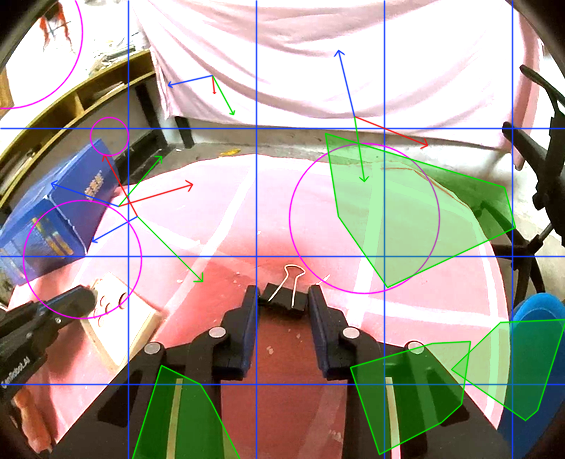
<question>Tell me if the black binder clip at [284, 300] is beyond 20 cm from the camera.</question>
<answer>no</answer>
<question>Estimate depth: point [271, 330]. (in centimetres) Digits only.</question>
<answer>10.3</answer>
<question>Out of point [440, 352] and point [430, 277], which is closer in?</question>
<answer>point [440, 352]</answer>
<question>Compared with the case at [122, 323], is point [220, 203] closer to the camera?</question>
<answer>no</answer>
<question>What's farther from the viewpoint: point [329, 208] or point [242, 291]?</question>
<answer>point [329, 208]</answer>
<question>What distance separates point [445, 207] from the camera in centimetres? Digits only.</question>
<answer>14.2</answer>
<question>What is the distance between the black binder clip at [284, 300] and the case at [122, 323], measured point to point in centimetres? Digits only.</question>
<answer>10.5</answer>
